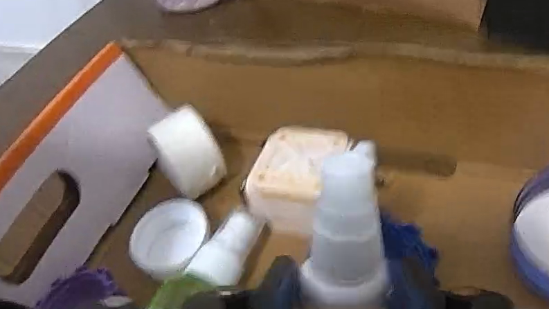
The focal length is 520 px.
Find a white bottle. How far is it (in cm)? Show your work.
Location: (344, 274)
Endpoints: (300, 280), (387, 281)
Apparent span = √((387 - 300)² + (281 - 280)²) = 87 px
True span ≈ 2.2 cm
Depth = focal length × true span / apparent span = 520 × 2.2 / 87 = 13.1 cm
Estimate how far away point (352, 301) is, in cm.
12.2
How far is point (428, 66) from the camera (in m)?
0.23
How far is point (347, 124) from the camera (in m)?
0.26
